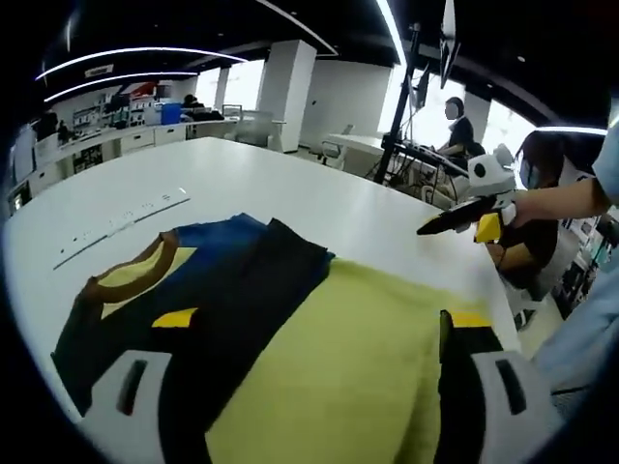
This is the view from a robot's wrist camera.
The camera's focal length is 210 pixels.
The spot at pixel (368, 253) is at a depth of 0.27 metres.
Between the spot at pixel (279, 247) and the spot at pixel (302, 107), the one lying at greater depth is the spot at pixel (302, 107).
The range from the camera to the spot at pixel (355, 112) is 4.05 metres.
A straight line from the spot at pixel (372, 108) to the spot at pixel (384, 75) would be 0.89 metres long.
